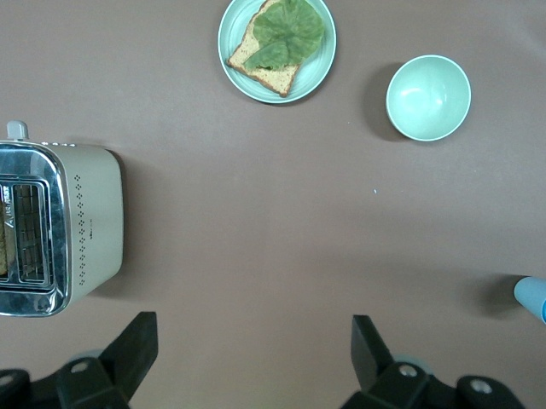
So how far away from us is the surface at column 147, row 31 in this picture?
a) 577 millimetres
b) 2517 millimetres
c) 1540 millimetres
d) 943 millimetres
a) 577 millimetres
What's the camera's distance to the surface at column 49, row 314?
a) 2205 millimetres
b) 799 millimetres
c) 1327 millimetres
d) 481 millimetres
d) 481 millimetres
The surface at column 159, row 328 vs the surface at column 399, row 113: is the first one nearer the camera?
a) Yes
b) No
b) No
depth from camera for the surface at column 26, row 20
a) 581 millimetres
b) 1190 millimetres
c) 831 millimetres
a) 581 millimetres
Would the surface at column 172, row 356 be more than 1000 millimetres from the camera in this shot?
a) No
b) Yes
a) No
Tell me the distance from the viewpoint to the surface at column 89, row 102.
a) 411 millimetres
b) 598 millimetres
b) 598 millimetres
